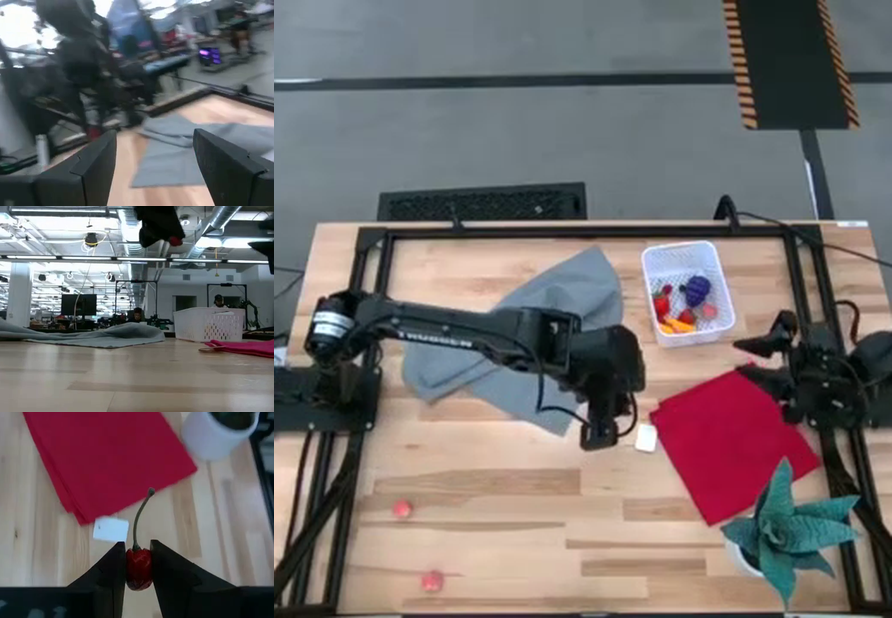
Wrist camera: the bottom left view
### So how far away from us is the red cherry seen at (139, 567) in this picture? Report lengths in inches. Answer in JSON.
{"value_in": 3.7}

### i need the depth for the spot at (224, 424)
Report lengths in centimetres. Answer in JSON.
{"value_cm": 29.9}

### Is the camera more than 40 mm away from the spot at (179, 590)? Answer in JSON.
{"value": true}

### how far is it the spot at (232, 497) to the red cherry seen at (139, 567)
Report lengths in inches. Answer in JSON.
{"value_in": 12.5}

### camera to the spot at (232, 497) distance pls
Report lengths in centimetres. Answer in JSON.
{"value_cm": 35.7}

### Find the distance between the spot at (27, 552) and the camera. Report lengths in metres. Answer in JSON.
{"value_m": 0.250}

